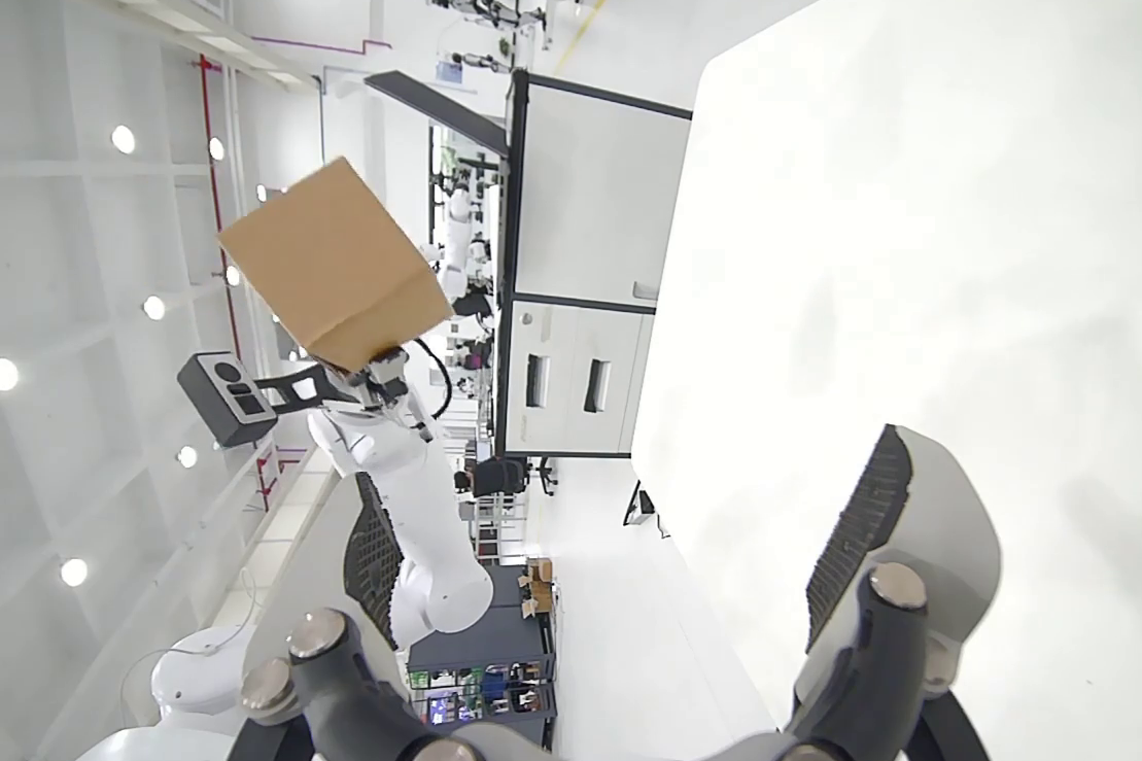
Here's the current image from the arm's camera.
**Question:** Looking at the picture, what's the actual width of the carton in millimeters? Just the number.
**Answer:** 78

